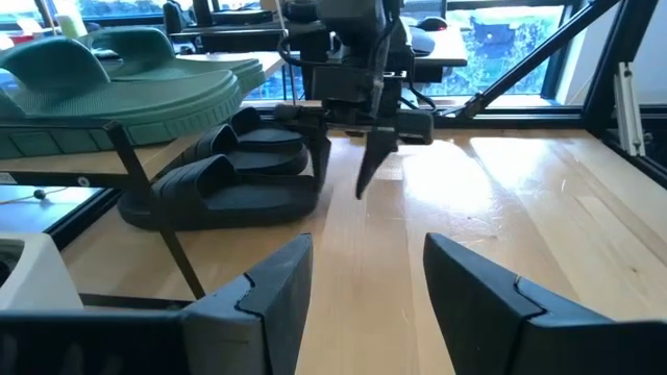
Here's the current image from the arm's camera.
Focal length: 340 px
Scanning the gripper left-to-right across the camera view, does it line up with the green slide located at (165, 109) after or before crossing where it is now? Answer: before
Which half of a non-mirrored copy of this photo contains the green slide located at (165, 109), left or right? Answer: left
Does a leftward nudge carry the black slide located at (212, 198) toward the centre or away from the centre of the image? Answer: away from the centre
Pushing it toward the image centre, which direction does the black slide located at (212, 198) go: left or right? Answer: right
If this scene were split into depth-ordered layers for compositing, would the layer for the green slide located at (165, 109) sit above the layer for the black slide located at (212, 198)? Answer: yes
